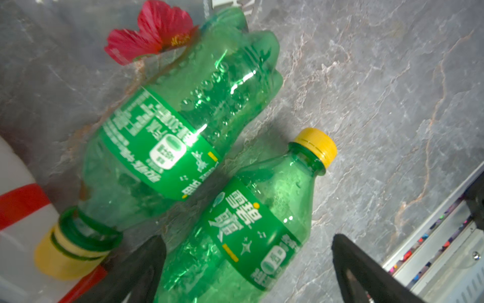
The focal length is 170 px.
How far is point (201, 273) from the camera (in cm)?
8.5
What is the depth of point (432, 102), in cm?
19.8
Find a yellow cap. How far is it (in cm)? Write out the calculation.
Location: (311, 138)
Endpoints: (301, 131), (334, 158)
Span in the image = sqrt((334 - 301)**2 + (158 - 131)**2) = 43 px
Real span ~ 2.8 cm
Distance from the camera = focal length * real span / span in the image = 170 * 2.8 / 43 = 11.1 cm
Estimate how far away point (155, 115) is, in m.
0.08
